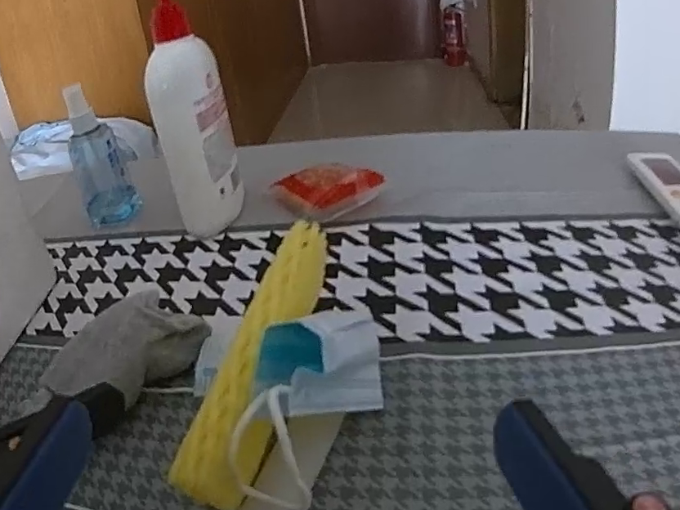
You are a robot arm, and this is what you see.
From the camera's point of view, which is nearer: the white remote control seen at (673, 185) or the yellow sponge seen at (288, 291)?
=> The yellow sponge.
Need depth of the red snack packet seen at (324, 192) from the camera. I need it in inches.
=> Around 14.3 inches.
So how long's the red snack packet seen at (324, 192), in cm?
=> Around 7.3 centimeters.
